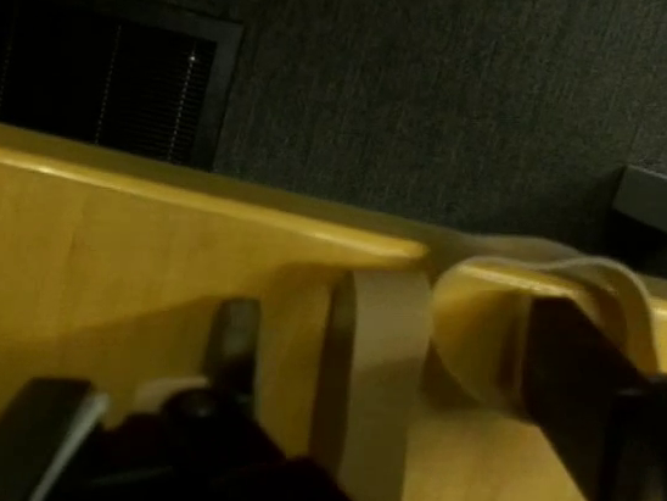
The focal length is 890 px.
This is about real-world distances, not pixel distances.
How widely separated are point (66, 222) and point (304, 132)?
0.76 m

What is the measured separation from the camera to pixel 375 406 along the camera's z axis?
0.15m

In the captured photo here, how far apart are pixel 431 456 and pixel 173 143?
2.471 feet

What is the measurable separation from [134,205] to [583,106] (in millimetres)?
865

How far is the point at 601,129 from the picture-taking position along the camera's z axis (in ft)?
3.19

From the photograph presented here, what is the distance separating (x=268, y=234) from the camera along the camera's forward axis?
0.552 ft

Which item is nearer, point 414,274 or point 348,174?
point 414,274

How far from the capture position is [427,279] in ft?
0.52

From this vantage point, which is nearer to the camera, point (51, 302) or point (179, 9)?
point (51, 302)

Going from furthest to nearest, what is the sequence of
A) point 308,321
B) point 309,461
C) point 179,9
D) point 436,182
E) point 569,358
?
1. point 436,182
2. point 179,9
3. point 308,321
4. point 569,358
5. point 309,461

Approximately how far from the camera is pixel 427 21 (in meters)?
0.91

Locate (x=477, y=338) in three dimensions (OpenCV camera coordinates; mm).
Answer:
(26, 16, 169)

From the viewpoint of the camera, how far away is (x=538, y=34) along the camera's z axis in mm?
935

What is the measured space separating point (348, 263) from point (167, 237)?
3.5 centimetres

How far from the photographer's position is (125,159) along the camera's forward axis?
17.9cm

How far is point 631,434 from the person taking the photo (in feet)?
0.42

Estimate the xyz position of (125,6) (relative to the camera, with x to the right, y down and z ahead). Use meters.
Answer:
(-0.201, -0.235, 0.852)
